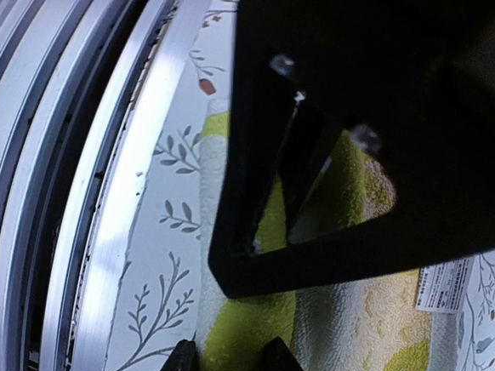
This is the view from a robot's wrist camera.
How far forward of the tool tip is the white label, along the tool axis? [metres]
0.023

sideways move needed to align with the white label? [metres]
right: 0.109

